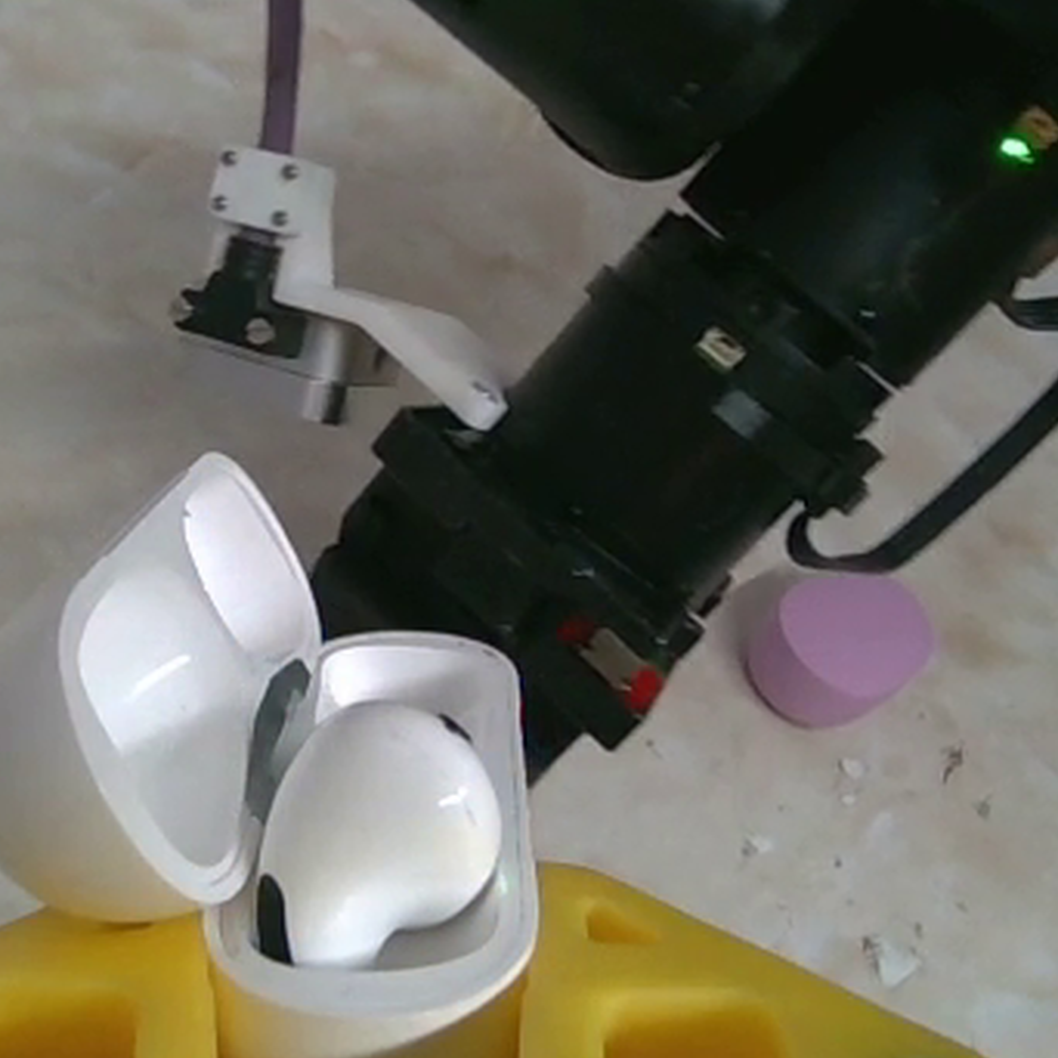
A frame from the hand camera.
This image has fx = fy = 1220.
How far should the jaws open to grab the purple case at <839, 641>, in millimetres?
about 40 millimetres
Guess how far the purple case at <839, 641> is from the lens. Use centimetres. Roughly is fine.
about 35 centimetres
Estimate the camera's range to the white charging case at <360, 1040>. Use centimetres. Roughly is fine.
about 7 centimetres
